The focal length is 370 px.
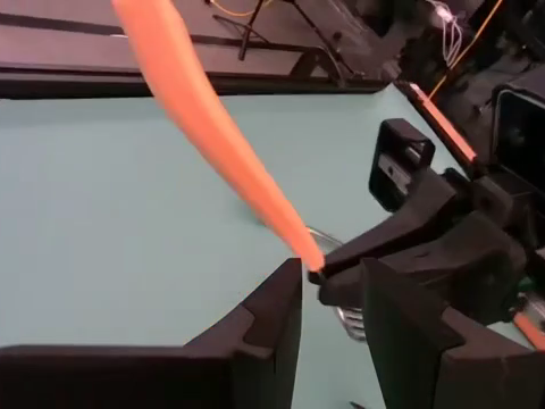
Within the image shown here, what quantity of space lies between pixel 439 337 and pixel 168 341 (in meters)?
0.21

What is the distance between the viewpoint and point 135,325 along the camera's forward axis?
0.24m

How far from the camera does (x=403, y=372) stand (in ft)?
0.23

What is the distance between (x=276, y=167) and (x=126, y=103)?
0.507 ft

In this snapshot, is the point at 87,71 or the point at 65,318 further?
the point at 87,71

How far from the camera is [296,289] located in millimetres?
83

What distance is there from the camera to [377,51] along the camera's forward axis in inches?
95.17

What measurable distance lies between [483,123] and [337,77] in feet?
10.13

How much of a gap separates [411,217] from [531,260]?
2.12 inches

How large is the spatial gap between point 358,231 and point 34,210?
0.29 meters

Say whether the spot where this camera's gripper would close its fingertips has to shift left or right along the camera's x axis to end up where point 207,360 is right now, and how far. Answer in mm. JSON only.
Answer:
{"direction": "left", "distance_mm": 23}

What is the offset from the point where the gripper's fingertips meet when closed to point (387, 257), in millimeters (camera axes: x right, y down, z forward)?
(33, 3, 47)

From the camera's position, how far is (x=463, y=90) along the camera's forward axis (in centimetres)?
317.9

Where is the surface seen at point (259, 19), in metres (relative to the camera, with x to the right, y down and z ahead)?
(-0.085, -1.245, 2.490)

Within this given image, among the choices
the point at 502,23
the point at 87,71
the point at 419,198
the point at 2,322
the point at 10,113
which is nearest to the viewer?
the point at 419,198

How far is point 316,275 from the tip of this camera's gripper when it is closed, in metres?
0.05

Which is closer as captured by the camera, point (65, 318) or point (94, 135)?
point (65, 318)

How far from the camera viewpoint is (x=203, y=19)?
215.9 centimetres

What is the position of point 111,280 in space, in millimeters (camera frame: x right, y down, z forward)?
(-105, 50, 248)

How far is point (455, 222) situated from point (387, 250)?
0.04m

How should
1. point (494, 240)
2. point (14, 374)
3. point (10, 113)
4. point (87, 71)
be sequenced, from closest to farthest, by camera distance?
point (14, 374), point (494, 240), point (10, 113), point (87, 71)

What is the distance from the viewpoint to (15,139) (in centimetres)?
27.3

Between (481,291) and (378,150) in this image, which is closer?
(481,291)

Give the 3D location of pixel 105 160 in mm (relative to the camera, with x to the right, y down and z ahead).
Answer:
(-132, -35, 299)

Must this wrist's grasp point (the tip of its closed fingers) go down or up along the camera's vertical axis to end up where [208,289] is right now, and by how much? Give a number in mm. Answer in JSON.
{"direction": "down", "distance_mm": 43}

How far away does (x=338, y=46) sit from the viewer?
2905mm

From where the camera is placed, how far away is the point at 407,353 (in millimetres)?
69
